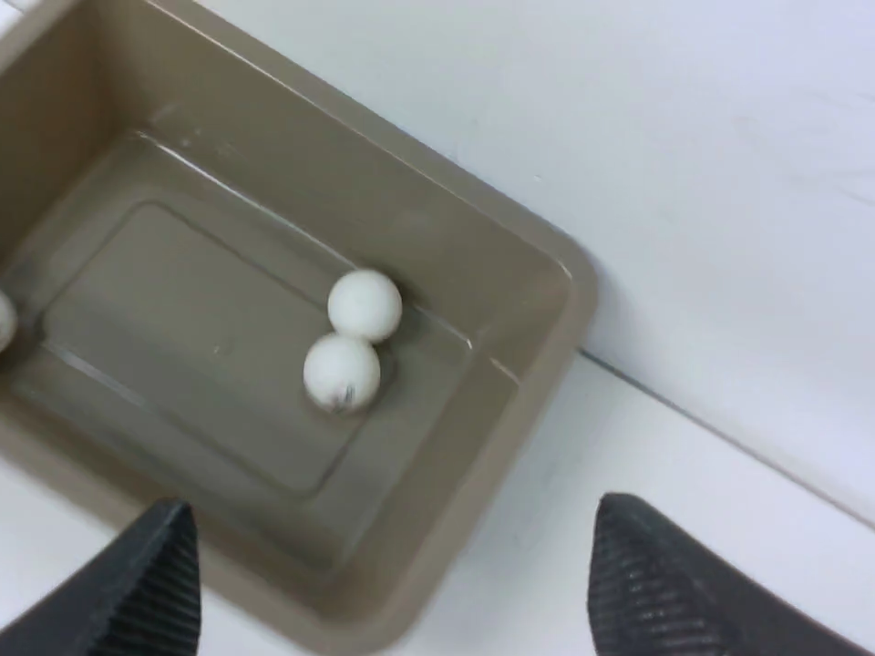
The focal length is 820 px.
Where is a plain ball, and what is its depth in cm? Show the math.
Pixel: (341, 365)
Opposite edges: (303, 373), (380, 373)
Size in pixels = 380 − 303 = 77 px
True size ≈ 4.0 cm
Depth = focal length × true size / size in pixels = 820 × 4.0 / 77 = 42.6 cm
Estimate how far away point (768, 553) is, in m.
0.468
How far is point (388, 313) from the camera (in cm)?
43.9
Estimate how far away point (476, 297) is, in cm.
44.5
